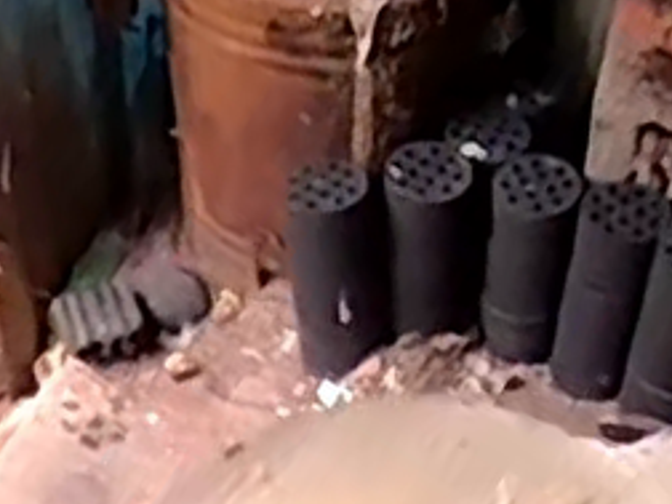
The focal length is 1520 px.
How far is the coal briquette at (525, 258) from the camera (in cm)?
179.6
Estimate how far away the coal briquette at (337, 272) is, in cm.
179.4
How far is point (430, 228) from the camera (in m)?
1.747
